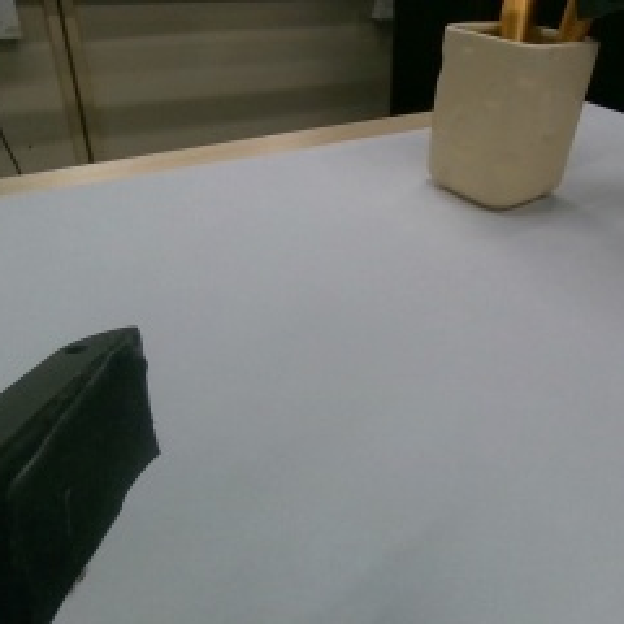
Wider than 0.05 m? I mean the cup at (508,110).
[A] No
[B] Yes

[B] Yes

